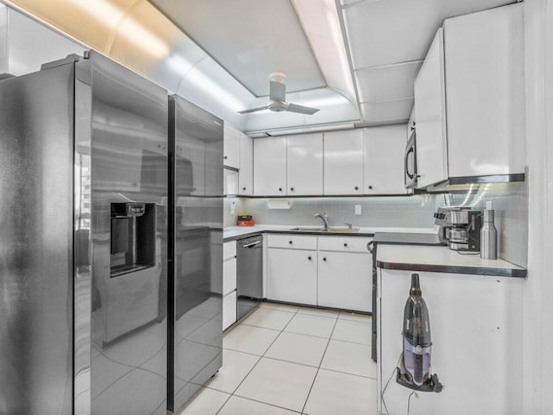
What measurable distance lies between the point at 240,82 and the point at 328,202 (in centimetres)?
187

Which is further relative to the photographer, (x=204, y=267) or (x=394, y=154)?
(x=394, y=154)

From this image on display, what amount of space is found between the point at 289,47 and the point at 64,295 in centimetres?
230

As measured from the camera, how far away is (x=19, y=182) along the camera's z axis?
1.27 meters

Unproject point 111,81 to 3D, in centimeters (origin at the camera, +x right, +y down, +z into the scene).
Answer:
(-71, -55, 119)

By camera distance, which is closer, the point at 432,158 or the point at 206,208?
the point at 432,158

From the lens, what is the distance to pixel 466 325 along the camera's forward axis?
50.1 inches

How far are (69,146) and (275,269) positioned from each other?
8.18 ft

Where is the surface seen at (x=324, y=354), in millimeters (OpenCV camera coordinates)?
(398, 1210, 2181)

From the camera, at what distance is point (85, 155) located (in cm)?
112

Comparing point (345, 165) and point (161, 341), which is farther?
point (345, 165)

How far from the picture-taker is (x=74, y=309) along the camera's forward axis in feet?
3.78

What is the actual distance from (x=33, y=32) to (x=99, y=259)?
1.44 m

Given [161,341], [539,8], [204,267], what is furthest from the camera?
[204,267]

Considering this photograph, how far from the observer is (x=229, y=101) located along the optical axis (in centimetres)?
310

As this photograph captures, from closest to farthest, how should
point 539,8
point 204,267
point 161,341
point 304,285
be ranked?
1. point 539,8
2. point 161,341
3. point 204,267
4. point 304,285

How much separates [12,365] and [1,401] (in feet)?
0.68

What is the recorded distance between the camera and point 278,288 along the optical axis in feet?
10.7

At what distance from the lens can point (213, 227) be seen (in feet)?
6.06

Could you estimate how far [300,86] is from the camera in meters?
2.98

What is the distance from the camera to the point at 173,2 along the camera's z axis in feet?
6.00

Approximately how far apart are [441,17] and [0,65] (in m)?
2.34

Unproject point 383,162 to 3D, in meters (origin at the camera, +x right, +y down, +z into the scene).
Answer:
(1.31, -0.54, 3.19)
